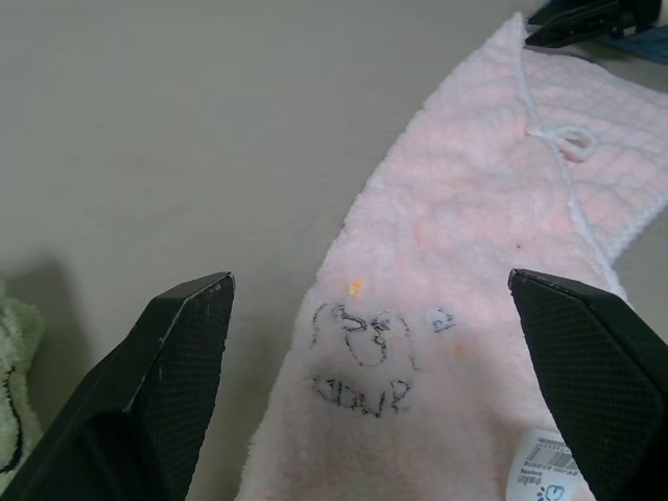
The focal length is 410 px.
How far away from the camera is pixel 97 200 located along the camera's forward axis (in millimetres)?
205

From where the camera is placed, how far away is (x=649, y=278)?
7.99 inches

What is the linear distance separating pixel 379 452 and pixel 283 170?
0.508ft

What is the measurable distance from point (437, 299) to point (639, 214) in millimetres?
148

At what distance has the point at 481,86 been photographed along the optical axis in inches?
12.69

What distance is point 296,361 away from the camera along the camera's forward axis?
0.153m

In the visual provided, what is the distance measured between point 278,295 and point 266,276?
12 mm

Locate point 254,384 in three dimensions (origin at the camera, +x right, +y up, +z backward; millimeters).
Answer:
(-29, -47, -146)

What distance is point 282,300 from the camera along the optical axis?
17.3 cm

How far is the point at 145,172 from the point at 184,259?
7.0 centimetres

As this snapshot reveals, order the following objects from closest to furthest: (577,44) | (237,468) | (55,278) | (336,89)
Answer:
(237,468)
(55,278)
(336,89)
(577,44)

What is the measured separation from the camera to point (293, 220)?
206 mm

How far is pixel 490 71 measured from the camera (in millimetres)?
343

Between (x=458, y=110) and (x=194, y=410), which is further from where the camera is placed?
(x=458, y=110)

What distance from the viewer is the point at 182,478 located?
7.1 centimetres

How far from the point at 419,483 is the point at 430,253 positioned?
101 mm

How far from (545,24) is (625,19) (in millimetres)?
62

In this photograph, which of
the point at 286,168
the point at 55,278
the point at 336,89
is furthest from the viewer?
the point at 336,89

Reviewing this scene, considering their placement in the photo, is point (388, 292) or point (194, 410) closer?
point (194, 410)

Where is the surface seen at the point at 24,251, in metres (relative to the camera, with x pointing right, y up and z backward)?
(-0.139, 0.001, -0.180)

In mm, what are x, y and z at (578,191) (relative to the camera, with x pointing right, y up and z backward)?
(144, 36, -241)

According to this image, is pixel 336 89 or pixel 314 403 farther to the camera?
pixel 336 89

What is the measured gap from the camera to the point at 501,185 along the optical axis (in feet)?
0.767
